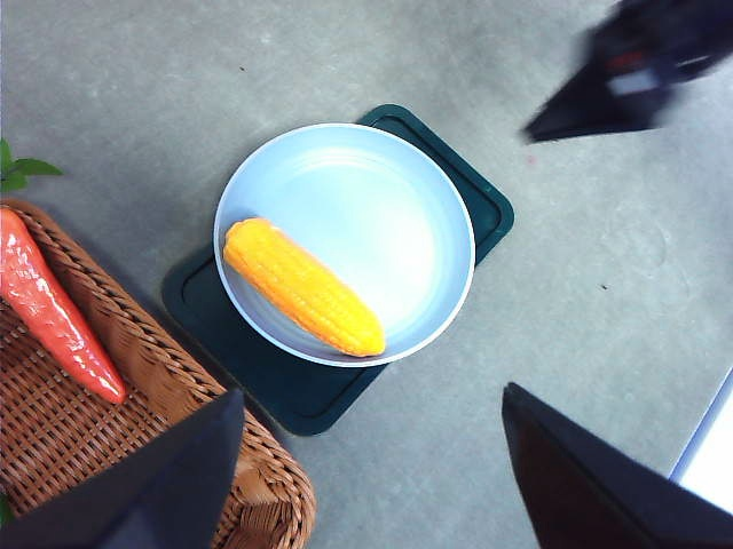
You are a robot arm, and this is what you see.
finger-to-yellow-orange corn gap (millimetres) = 248
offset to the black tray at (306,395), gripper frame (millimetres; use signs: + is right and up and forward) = (-51, -144, 220)
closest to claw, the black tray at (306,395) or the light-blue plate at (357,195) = black tray
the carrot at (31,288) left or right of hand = left
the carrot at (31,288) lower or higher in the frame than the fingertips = higher
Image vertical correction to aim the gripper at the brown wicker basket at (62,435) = down
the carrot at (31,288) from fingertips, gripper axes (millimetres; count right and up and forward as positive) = (-210, -48, 190)
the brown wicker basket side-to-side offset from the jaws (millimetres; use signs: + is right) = -203
